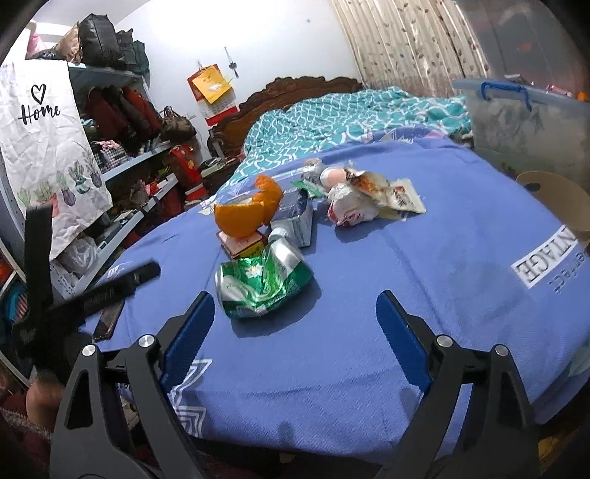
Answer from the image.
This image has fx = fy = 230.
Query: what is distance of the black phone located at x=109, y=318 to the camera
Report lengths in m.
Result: 0.328 m
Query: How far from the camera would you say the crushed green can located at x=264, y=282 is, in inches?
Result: 9.7 in
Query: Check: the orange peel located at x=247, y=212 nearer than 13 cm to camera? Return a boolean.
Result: False
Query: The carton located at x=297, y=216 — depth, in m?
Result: 0.297 m
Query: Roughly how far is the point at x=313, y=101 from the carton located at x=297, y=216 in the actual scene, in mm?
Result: 2185 mm
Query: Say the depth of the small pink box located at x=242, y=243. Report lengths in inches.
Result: 13.4 in
